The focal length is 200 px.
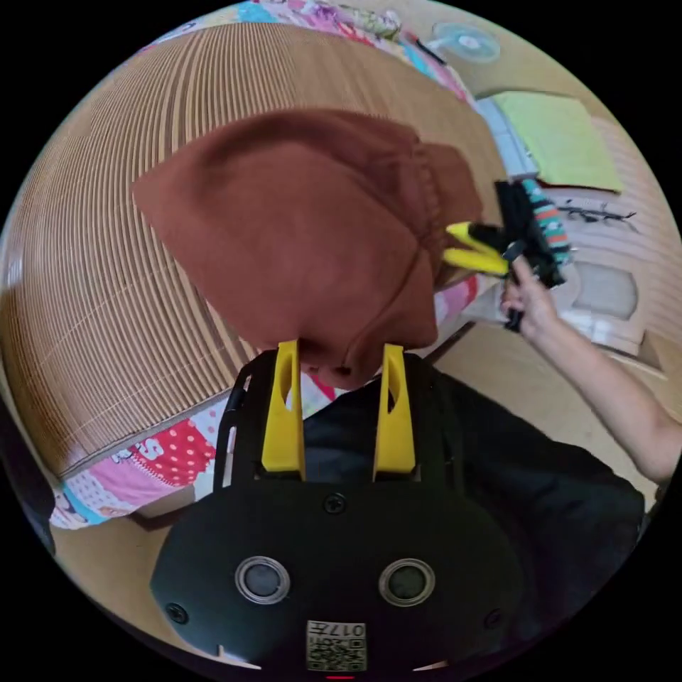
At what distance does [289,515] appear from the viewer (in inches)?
1.69

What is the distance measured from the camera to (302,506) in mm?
45

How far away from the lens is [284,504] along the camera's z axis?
0.05 metres

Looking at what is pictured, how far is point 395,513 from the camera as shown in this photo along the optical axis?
44 millimetres

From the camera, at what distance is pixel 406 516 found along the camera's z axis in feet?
0.14
